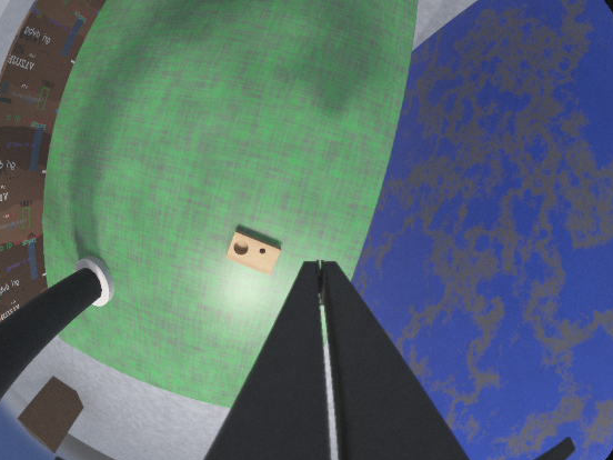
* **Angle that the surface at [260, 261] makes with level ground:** 0°
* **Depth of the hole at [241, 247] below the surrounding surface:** 14 millimetres
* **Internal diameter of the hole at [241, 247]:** 20 millimetres
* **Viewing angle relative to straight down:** 14°
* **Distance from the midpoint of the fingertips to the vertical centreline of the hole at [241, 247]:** 80 millimetres
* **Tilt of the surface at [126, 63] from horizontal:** 0°
